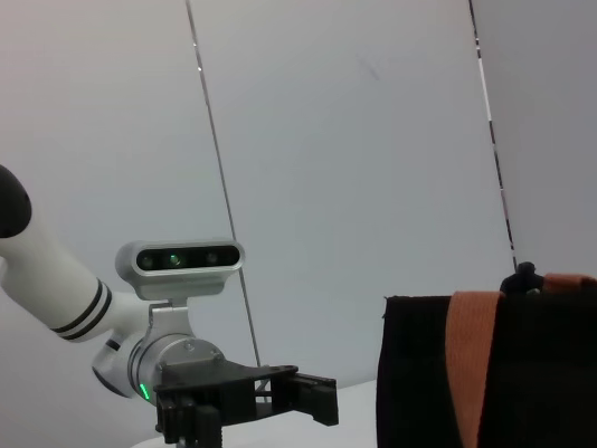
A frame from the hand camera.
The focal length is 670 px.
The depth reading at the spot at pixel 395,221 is 94.6 centimetres.
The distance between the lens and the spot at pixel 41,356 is 81.4 centimetres.
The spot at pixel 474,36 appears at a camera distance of 97.5 centimetres.
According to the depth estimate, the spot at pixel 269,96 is 89.7 centimetres from the camera.
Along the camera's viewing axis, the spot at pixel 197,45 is 87.1 centimetres out.
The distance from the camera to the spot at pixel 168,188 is 86.0 centimetres.
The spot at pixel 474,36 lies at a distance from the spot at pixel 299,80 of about 26.8 centimetres.
